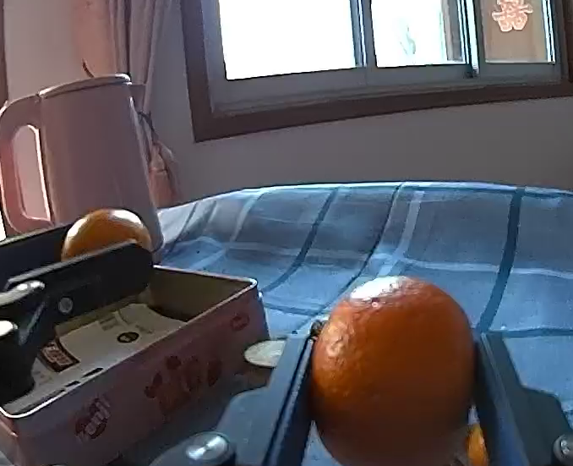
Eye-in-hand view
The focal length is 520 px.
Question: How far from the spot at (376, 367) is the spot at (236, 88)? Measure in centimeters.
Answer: 143.7 cm

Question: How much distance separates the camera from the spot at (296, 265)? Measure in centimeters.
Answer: 52.7 cm

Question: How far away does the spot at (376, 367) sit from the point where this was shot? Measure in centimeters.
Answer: 9.8 cm

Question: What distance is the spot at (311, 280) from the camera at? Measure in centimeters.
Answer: 49.0 cm

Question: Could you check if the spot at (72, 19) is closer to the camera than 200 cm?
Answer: yes

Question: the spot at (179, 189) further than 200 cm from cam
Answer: no

